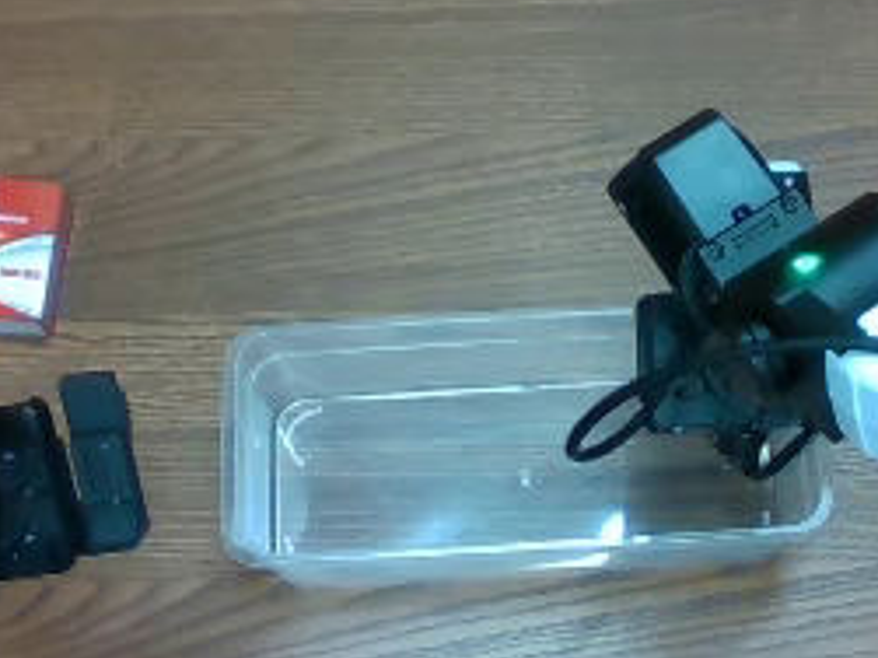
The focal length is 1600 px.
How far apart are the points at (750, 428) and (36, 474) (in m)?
0.34
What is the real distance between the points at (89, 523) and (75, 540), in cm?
1.8
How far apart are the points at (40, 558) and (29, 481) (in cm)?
3.0
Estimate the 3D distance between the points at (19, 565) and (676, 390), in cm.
32.0
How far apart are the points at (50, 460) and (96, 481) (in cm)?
2.7
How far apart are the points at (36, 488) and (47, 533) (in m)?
0.02
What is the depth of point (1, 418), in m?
0.57
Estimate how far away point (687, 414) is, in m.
0.76
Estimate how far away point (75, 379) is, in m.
0.59
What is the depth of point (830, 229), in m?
0.60
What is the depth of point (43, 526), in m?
0.58
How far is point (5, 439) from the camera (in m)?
0.57
